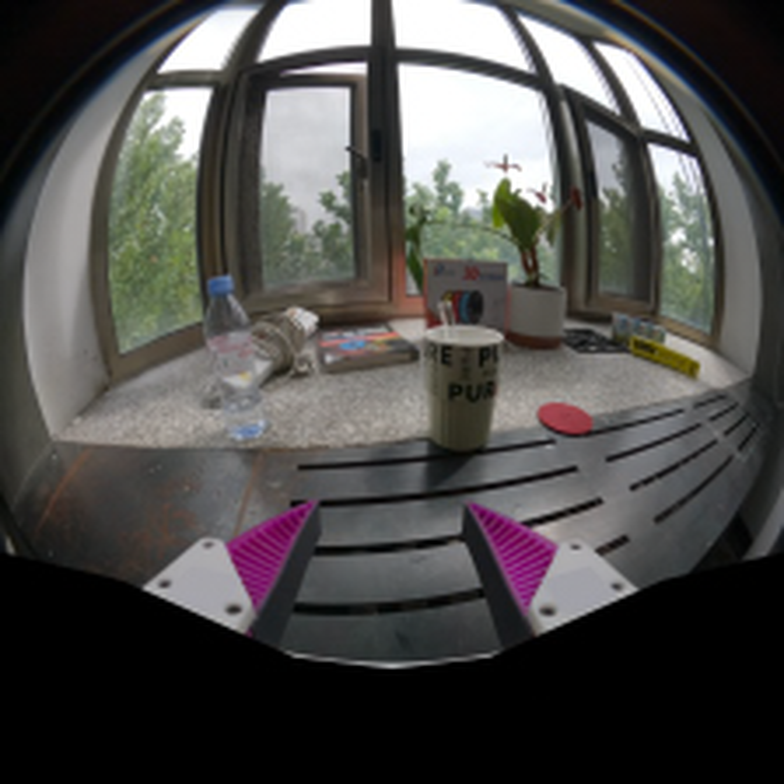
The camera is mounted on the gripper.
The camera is 21.6 cm above the tabletop.
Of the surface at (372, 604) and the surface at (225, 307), the surface at (372, 604) is lower.
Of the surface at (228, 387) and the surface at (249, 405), the surface at (228, 387) is higher.
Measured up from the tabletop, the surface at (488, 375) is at 9.6 cm.
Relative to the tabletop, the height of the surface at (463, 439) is 1.7 cm.
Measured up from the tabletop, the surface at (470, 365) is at 10.8 cm.
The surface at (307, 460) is 0.0 cm above the tabletop.
